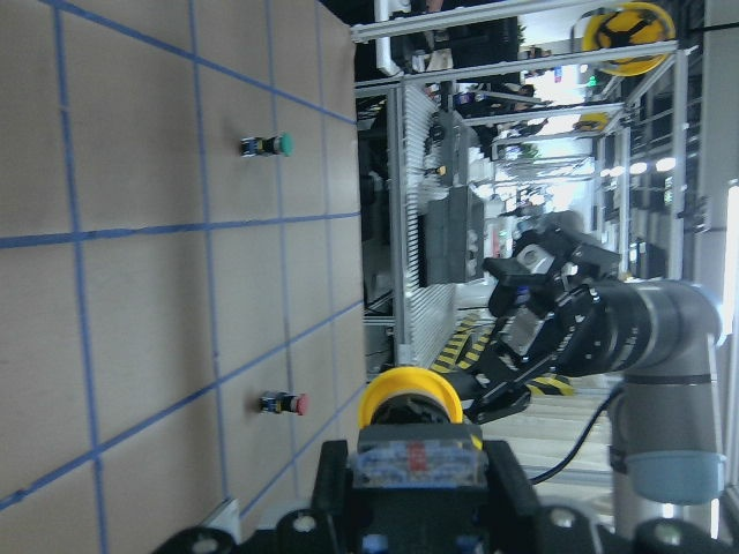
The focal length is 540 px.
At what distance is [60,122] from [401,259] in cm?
156.4

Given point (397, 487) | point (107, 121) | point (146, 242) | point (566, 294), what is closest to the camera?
point (397, 487)

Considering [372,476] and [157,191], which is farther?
[157,191]

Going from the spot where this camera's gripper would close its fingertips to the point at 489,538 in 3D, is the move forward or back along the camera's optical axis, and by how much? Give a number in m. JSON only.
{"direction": "back", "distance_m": 0.032}

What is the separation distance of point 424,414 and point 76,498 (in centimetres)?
55.2

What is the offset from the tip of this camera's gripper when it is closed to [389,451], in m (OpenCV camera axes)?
(-0.008, -0.012, -0.020)

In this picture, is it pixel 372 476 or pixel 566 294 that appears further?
pixel 566 294

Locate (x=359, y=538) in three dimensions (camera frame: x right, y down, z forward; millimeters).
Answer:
(-3, 63, 130)

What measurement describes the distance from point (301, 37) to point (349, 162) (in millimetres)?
357

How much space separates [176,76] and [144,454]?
50.0 cm

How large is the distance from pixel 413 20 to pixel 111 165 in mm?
987

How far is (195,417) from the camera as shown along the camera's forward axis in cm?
77.1

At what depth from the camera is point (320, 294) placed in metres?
1.213

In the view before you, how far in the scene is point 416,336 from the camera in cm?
218.6

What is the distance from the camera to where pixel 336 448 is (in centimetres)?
15.0

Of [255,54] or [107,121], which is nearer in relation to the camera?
[107,121]

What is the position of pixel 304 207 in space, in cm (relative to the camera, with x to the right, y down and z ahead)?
(-14.4, -15.2, 113.0)

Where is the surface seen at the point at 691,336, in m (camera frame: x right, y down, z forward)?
(0.259, 0.047, 0.434)

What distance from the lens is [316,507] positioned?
117 millimetres

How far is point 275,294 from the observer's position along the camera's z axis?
3.296 ft

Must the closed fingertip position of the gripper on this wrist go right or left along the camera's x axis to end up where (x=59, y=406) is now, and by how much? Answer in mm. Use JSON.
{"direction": "left", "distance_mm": 334}

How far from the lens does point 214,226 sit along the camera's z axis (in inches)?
32.26

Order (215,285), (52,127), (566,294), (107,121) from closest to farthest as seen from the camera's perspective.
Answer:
(566,294), (52,127), (107,121), (215,285)

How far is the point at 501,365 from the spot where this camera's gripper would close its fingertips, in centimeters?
22.7

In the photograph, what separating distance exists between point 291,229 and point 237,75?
31.0 cm

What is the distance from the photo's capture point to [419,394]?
0.182m

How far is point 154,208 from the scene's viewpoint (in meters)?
0.691
